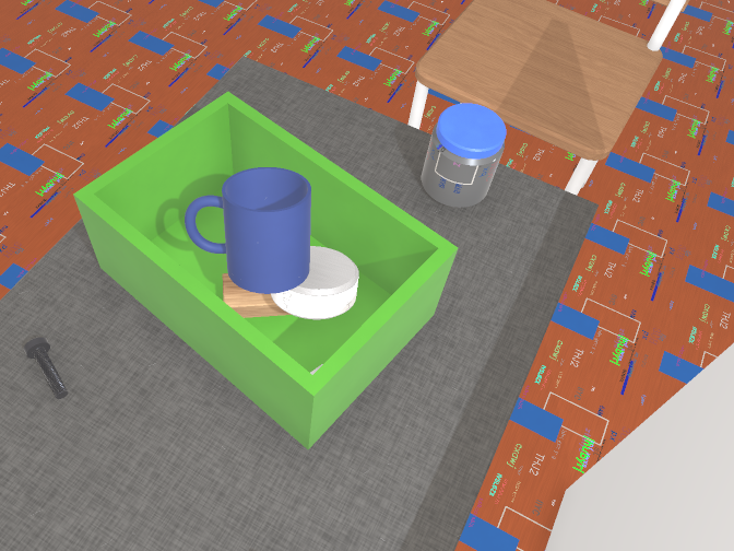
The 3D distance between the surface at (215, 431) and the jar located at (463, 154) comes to 0.39 metres.
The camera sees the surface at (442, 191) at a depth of 0.80 metres.
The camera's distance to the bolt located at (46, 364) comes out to 0.64 metres.
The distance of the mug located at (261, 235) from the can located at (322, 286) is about 0.09 metres.
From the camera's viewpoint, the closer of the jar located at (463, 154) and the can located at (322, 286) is the can.
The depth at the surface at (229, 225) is 0.59 metres.
